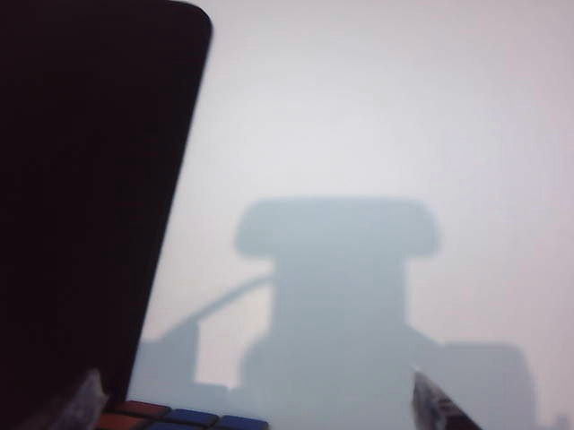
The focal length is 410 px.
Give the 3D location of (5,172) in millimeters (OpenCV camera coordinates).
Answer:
(-134, -19, 192)

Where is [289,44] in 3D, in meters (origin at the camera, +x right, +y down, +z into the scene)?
(-0.001, -0.085, 0.204)

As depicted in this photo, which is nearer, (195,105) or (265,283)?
(265,283)

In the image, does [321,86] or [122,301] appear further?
[321,86]

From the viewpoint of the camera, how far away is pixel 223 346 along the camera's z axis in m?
0.17

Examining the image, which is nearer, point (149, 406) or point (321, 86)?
point (149, 406)

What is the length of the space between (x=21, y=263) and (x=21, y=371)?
0.149 ft

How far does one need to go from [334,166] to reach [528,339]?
4.25 inches

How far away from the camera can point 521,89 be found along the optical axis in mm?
193

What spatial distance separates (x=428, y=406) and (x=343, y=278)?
0.10m

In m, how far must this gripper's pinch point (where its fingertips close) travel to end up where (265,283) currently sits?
0.08

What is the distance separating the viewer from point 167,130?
0.635 feet

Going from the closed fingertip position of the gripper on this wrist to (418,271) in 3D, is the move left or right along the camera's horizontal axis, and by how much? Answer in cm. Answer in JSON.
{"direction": "right", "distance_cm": 6.3}

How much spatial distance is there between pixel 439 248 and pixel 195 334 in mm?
110

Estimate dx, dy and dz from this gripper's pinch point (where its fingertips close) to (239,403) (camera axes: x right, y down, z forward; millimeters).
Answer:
(-12, 40, 70)

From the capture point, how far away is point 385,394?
6.47 inches

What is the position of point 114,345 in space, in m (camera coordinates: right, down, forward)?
(-0.074, 0.055, 0.171)

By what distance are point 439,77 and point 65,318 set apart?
0.659ft

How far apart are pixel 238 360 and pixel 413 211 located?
9.9cm

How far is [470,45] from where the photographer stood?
0.655 feet

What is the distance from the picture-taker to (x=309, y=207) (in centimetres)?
18.4

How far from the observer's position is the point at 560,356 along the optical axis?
164 mm

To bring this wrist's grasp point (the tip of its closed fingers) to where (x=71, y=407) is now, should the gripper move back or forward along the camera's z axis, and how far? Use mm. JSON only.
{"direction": "back", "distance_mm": 18}

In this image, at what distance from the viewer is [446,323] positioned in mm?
170

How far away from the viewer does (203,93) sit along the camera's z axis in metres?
0.20
